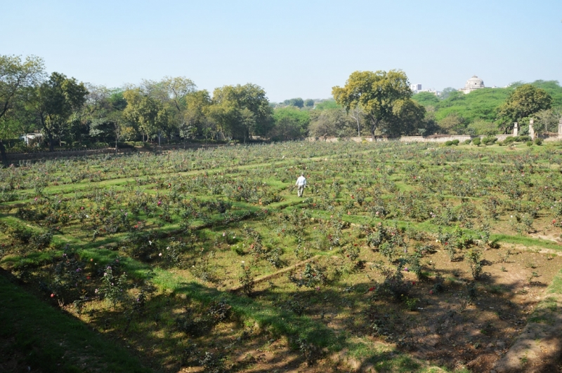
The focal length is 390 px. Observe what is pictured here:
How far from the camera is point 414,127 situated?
58.4m

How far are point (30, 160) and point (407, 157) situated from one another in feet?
90.8

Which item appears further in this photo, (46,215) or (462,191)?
(462,191)

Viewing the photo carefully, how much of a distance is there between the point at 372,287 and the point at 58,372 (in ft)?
17.0

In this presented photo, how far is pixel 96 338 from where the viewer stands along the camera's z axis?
619 cm

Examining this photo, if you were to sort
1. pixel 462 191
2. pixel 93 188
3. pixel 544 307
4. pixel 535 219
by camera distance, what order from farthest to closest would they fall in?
pixel 93 188 → pixel 462 191 → pixel 535 219 → pixel 544 307

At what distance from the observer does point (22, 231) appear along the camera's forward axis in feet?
34.6

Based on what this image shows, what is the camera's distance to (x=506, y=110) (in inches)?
2005

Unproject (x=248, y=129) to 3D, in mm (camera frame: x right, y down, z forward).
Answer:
(-4617, -8092, 55031)

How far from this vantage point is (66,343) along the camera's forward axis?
586 cm

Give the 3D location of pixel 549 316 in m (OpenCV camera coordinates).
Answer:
(4.22, 2.05, 6.11)

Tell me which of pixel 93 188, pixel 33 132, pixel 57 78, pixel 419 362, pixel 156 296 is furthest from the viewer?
pixel 33 132

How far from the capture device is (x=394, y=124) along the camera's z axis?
5803cm

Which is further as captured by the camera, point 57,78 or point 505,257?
point 57,78

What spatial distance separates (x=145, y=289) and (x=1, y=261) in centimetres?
441

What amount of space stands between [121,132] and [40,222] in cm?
3192

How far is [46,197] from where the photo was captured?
14680 mm

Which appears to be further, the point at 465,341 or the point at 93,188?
the point at 93,188

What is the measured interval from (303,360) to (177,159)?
2395cm

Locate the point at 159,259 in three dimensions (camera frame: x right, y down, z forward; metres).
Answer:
(-2.93, 1.76, 9.42)

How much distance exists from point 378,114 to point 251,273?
166ft

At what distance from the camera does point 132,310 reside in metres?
7.19

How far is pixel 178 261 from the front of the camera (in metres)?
9.10
